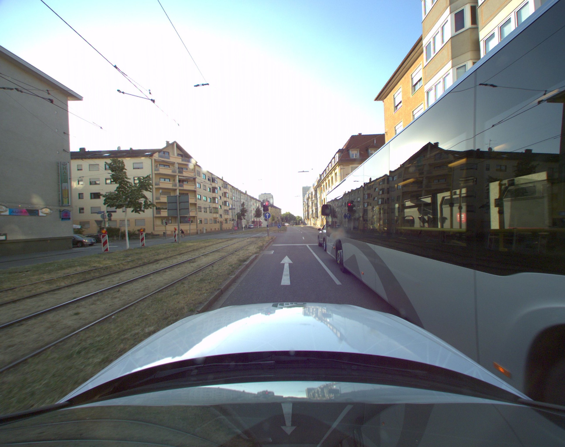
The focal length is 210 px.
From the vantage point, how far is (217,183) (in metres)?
62.0

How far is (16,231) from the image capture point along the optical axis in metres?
16.1

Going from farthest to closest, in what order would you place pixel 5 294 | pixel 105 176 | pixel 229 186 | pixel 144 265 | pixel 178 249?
1. pixel 229 186
2. pixel 105 176
3. pixel 178 249
4. pixel 144 265
5. pixel 5 294

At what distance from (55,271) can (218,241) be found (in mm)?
12093

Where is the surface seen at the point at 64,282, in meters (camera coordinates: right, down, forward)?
(-6.65, 1.78, 6.34)

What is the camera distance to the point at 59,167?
1934 centimetres

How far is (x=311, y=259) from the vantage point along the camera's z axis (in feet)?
29.3

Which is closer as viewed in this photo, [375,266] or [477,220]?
[477,220]

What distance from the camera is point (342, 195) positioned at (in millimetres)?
6216

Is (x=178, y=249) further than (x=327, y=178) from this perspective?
No

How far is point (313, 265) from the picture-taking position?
7716mm

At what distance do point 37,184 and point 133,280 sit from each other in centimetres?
2048

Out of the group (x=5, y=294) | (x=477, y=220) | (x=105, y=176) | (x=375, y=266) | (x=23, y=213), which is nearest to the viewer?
(x=477, y=220)

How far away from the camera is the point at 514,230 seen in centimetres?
179

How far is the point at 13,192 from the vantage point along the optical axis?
52.5 feet

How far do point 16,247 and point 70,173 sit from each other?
25.6ft

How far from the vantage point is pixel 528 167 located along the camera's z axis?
11.3ft

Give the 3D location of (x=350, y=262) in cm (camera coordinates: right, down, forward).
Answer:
(164, 100, 541)

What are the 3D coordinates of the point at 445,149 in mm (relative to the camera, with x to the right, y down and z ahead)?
(2560, -1160, 3407)

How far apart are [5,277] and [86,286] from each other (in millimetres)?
4038

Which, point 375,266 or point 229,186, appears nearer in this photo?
point 375,266

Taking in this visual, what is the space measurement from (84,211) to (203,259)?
1883 inches

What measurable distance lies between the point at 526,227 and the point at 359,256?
3.01 metres
